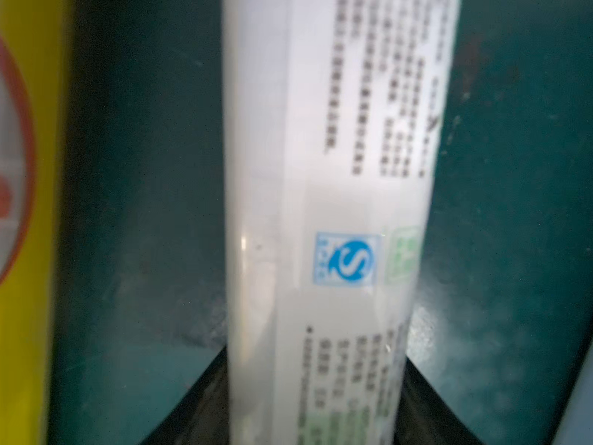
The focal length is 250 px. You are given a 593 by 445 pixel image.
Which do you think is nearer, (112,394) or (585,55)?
(585,55)

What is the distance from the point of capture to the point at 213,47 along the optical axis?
0.248 feet

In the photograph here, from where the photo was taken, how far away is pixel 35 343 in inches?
3.54

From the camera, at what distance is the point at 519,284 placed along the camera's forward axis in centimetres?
8.9

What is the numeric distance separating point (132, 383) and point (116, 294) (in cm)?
3.8

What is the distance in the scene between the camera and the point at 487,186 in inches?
3.17

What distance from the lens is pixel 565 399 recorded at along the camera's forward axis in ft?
0.328

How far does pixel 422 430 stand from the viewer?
0.056 metres

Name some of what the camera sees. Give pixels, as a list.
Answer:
- yellow roll [7, 270]
- white roll [326, 154]

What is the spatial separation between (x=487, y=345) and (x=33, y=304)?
16.2 centimetres

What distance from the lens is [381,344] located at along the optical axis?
0.056m

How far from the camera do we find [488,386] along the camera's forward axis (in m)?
0.100

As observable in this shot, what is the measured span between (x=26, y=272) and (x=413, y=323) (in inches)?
5.11

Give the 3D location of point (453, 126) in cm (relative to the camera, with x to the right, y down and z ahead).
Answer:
(5.1, -2.9, 7.7)

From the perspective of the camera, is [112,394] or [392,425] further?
[112,394]

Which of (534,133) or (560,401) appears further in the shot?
(560,401)

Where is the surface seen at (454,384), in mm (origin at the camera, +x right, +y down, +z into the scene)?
(66, 63, 101)

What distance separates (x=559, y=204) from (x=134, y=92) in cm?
14.6
